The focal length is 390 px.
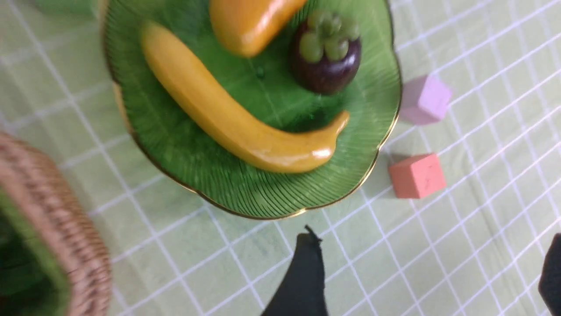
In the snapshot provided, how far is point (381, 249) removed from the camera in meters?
0.419

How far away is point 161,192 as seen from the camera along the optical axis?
340mm

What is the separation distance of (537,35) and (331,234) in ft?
1.258

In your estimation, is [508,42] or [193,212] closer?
[193,212]

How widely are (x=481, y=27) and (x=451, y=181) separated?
19.0 cm

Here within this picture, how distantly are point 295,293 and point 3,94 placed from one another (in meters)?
0.313

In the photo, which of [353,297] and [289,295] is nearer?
[289,295]

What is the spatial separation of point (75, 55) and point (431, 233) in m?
0.388

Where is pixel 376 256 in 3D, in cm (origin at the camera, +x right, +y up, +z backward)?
(9.8, -9.8, -41.7)

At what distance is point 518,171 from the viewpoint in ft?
1.625

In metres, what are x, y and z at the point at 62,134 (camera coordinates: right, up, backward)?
(-0.172, 0.023, -0.310)

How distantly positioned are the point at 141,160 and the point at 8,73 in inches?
4.49

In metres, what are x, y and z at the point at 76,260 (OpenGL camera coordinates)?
(-0.117, -0.055, -0.225)

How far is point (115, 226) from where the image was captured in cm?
32.9

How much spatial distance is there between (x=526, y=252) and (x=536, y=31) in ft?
0.927

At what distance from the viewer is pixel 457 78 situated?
46.2 cm

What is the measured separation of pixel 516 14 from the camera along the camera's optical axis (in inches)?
19.59

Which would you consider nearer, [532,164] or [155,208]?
[155,208]

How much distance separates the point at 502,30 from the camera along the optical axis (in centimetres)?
48.9

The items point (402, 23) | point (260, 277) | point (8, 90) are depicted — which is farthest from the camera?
point (402, 23)

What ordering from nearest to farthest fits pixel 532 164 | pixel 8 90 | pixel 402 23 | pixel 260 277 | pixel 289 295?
pixel 289 295, pixel 8 90, pixel 260 277, pixel 402 23, pixel 532 164

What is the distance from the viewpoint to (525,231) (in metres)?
0.495

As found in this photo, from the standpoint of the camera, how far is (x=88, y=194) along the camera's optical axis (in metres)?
0.320
